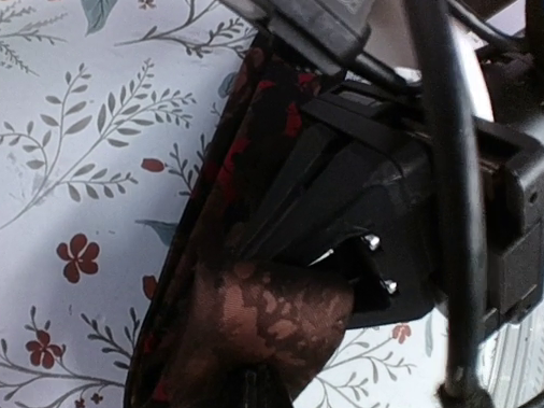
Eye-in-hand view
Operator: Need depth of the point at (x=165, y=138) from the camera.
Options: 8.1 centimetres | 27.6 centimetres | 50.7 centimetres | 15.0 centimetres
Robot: 15.0 centimetres
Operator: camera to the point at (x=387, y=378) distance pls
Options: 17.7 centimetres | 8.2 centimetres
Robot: 17.7 centimetres
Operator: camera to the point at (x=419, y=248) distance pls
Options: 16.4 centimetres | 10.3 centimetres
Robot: 10.3 centimetres
